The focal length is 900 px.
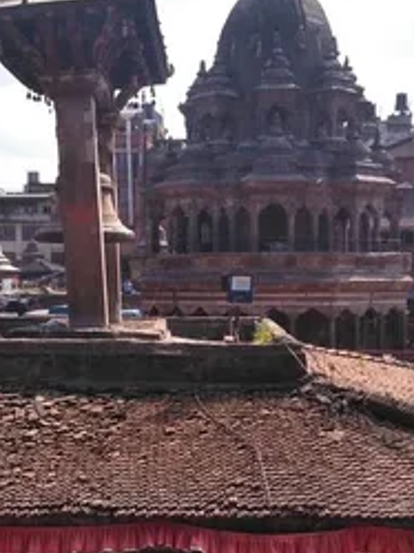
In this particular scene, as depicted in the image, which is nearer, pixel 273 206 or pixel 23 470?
pixel 23 470

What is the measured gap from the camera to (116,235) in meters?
13.0

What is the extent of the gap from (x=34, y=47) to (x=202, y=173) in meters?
27.1

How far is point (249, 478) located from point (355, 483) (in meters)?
0.91

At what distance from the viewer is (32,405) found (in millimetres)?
9166

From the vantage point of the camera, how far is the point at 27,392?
9.44 meters

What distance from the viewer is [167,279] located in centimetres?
3762

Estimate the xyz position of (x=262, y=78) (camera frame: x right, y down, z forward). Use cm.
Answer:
(239, -863, 4014)

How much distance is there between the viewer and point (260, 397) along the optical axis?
9327 millimetres

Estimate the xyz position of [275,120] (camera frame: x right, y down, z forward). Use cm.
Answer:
(296, -677, 3992)

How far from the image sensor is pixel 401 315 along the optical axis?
127 feet

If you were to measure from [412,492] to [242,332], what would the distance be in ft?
22.2

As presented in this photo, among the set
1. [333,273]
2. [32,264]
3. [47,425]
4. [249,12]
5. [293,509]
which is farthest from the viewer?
[32,264]

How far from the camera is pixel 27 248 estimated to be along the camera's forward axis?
77103 millimetres

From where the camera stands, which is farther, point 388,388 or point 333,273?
point 333,273

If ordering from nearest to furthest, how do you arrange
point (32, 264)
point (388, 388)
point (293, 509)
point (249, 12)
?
point (293, 509) → point (388, 388) → point (249, 12) → point (32, 264)

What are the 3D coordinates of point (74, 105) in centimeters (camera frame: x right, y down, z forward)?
(-175, -224, 1189)

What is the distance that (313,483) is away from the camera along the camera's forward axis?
7630 millimetres

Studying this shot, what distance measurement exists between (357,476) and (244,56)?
36.1m

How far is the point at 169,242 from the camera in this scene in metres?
40.3

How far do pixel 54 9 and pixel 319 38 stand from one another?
32.1 metres

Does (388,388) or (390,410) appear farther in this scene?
(388,388)

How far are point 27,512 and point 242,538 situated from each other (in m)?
1.79
